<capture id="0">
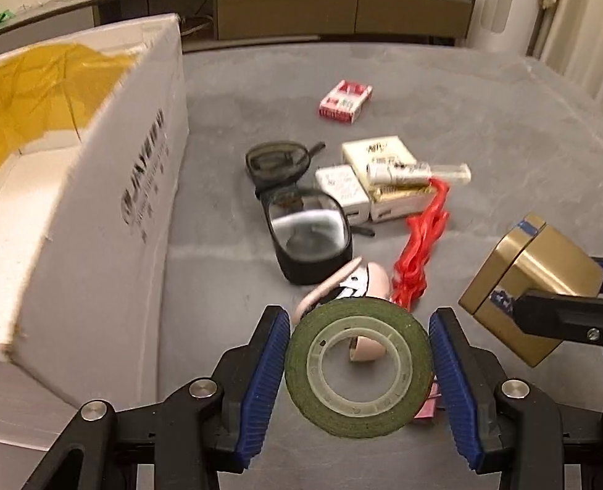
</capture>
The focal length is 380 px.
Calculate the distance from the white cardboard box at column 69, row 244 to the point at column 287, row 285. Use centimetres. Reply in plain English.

About 13.9 centimeters, straight-line.

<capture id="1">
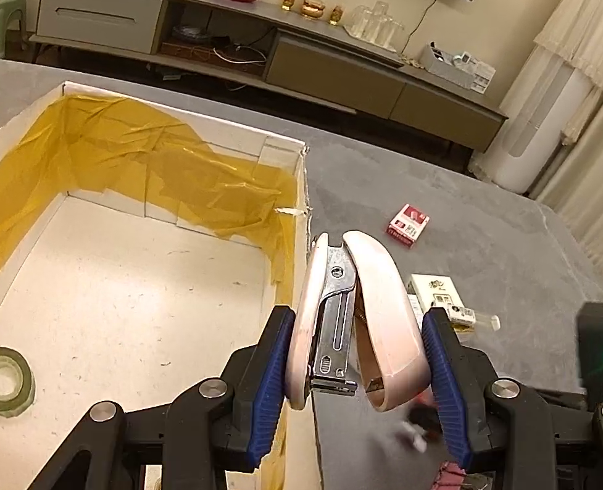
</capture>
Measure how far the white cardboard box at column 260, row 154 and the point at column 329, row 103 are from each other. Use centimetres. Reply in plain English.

Estimated: 127.3 centimeters.

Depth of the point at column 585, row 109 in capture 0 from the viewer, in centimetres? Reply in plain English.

About 43.2 centimeters.

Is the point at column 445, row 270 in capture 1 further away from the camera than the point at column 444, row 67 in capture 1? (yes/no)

No.

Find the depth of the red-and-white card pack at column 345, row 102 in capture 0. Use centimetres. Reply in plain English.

35.6 centimeters from the camera.

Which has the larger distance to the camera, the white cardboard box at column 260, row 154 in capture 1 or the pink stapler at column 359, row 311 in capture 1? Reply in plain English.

The white cardboard box lies farther out.

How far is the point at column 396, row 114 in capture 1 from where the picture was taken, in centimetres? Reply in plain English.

Looks like 149.7 centimeters.

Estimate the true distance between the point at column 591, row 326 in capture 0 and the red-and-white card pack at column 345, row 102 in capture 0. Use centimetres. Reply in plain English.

roughly 31.5 centimeters

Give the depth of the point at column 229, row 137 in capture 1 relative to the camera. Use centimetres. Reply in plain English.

It's about 27.5 centimeters away.

